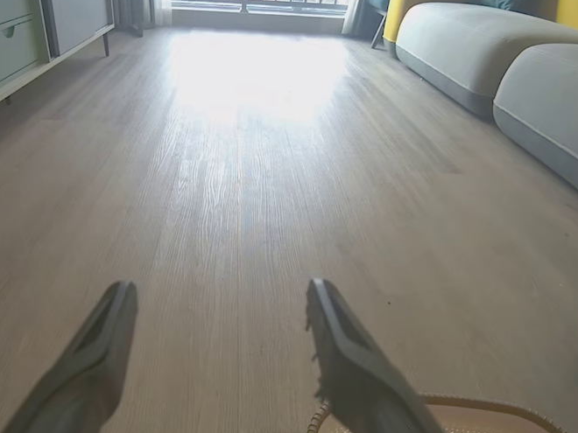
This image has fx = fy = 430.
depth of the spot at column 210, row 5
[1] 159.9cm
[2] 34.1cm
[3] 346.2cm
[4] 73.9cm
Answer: [3] 346.2cm
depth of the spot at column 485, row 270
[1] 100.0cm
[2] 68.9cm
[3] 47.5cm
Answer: [1] 100.0cm
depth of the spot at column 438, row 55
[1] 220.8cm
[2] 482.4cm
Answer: [1] 220.8cm
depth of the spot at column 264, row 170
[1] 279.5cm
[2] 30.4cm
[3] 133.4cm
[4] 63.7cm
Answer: [3] 133.4cm
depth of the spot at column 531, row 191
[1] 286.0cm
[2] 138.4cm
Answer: [2] 138.4cm
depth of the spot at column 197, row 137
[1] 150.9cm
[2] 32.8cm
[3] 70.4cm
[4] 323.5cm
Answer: [1] 150.9cm
